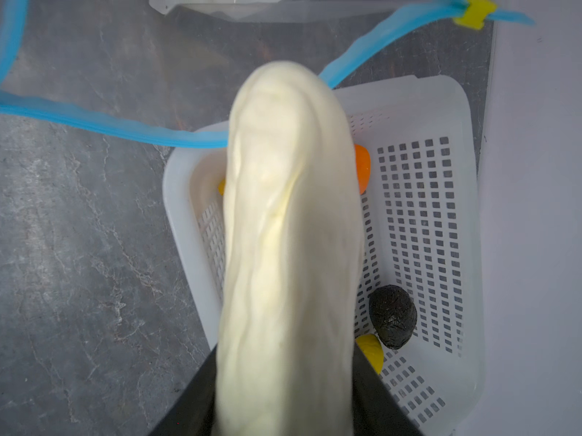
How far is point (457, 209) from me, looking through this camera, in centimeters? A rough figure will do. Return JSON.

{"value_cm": 25}

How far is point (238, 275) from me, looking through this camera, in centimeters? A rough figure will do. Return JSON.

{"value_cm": 7}

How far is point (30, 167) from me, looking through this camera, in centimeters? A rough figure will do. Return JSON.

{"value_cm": 19}

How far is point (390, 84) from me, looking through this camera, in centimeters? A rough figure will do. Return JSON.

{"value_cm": 19}

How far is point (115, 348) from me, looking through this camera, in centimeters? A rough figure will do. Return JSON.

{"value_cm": 24}

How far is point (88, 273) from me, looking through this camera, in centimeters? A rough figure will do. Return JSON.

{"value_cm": 22}

